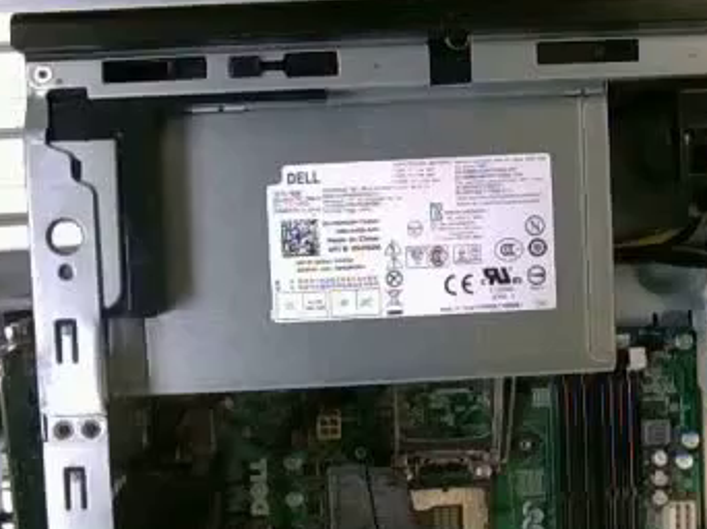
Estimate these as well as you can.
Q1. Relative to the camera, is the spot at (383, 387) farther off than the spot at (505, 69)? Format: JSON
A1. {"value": true}

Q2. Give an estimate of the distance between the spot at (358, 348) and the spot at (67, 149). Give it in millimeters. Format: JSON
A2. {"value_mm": 93}

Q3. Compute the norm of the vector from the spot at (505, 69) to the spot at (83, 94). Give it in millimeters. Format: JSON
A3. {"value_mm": 109}

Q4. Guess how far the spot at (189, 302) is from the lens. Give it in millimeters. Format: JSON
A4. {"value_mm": 221}

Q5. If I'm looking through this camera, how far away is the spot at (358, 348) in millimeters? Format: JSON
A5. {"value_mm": 225}

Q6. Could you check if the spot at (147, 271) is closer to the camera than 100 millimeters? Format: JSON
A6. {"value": false}

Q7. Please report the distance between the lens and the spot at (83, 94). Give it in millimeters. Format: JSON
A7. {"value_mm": 207}

